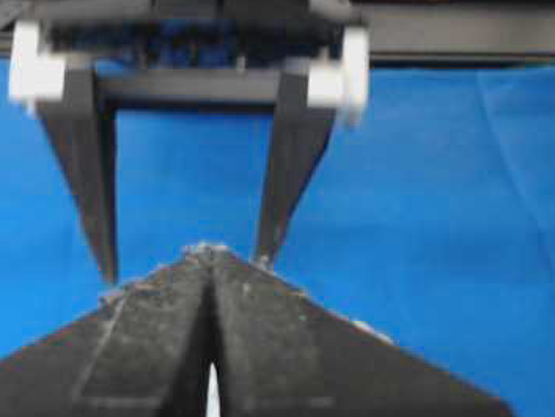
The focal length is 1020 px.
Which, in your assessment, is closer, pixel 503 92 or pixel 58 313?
pixel 58 313

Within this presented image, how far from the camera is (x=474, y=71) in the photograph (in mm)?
866

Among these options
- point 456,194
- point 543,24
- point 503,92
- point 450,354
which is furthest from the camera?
point 543,24

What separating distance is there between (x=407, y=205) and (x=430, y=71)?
20.6 cm

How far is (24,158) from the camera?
2.357 feet

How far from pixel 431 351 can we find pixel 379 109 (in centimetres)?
27.8

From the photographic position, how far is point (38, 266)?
2.019 feet

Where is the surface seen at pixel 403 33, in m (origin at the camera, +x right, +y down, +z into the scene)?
(0.115, -0.159, 0.948)

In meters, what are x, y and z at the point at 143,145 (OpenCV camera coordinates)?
(-0.097, -0.046, 0.740)

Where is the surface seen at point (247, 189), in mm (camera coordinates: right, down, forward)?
(-20, -13, 699)

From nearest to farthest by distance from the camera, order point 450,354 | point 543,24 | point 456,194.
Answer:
point 450,354, point 456,194, point 543,24

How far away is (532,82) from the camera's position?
0.848 m

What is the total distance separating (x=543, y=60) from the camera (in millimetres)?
886

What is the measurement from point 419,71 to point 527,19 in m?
0.185

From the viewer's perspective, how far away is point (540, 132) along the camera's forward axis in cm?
78.0

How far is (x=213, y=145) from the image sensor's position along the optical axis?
745mm

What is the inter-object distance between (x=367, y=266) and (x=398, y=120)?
0.625 ft

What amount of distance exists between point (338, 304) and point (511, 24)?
475 millimetres

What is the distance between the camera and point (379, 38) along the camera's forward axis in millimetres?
939

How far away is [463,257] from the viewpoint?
645 millimetres

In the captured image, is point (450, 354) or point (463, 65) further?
point (463, 65)

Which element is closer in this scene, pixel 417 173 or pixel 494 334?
pixel 494 334

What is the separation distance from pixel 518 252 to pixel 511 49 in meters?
0.324
